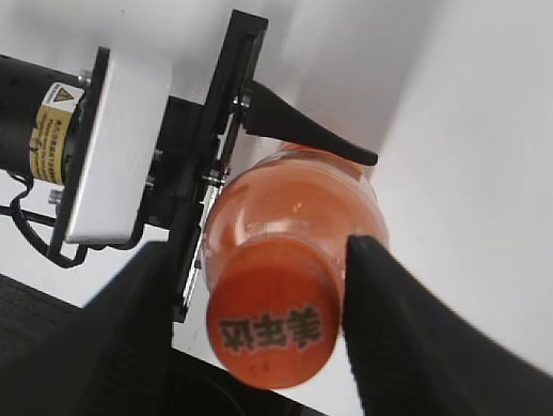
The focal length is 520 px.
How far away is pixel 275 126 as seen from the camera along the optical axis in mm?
248

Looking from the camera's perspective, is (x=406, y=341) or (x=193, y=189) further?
(x=193, y=189)

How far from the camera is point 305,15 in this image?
32.0 cm

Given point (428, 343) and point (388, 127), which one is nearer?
point (428, 343)

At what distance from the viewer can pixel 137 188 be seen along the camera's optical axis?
186 mm

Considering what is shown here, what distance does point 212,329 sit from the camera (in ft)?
0.385

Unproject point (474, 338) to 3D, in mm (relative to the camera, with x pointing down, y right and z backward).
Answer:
(19, 30, -81)

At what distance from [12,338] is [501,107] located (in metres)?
1.175

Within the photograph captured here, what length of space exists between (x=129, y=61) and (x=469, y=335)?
5.48 inches

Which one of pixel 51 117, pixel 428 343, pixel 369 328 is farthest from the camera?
pixel 51 117

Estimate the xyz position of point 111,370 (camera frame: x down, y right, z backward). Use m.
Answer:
(0.023, -0.024, -0.078)

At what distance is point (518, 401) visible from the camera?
0.213 feet

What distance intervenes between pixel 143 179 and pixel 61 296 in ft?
0.771

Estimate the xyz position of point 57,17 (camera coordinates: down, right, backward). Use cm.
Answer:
(-12.7, -14.6, -34.0)

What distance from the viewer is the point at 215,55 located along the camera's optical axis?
33.3 cm

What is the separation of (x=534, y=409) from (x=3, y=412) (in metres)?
0.061

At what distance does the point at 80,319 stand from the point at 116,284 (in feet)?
0.037

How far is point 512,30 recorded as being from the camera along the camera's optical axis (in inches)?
12.12

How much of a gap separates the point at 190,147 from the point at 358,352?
148 millimetres

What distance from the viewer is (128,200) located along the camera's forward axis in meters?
0.186

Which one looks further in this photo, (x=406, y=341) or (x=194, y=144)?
(x=194, y=144)

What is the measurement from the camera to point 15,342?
3.872ft

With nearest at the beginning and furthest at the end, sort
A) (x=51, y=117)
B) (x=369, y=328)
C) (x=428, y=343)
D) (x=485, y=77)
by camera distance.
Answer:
(x=428, y=343) < (x=369, y=328) < (x=51, y=117) < (x=485, y=77)
